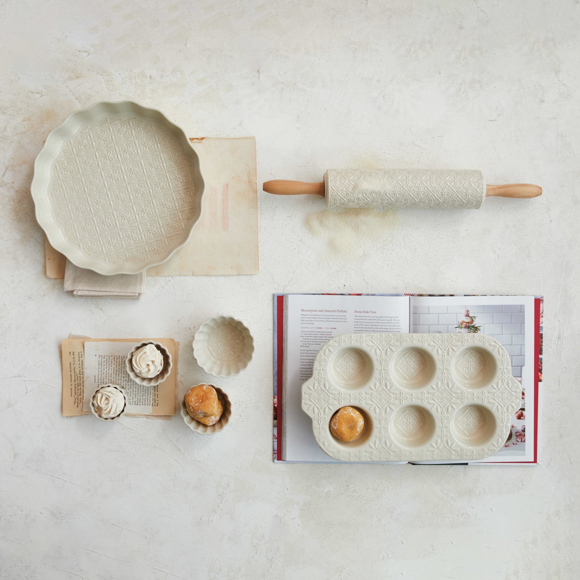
- Determine the length of the cookbook page seen at (310,339).
- 27.3 centimeters
- Looking at the fluted pie dish seen at (118,188), how wide is it?
- 25.8 centimeters
- Let's figure out how wide the cookbook page seen at (310,339) is.
- 18.6 centimeters
- How long is it, the embossed rolling pin seen at (404,188)?
- 40.5 centimeters
